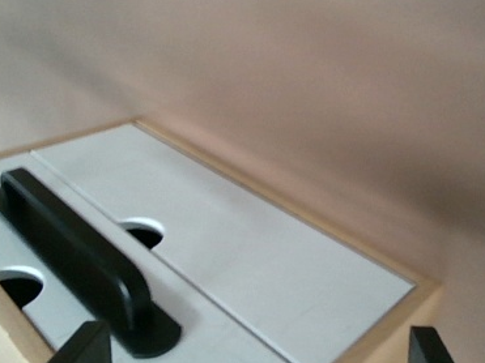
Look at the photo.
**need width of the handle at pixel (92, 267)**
0.036 m

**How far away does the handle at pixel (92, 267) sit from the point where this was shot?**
0.287 m

